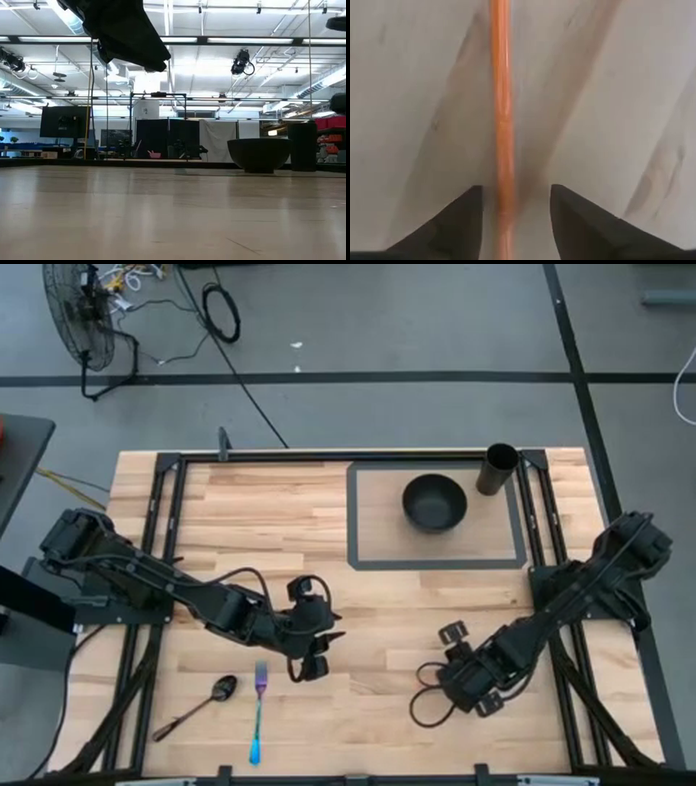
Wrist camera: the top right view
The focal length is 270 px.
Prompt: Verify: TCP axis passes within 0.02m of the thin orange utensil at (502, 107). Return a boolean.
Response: False

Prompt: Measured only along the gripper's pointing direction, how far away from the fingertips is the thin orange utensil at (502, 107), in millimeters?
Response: Roughly 7mm

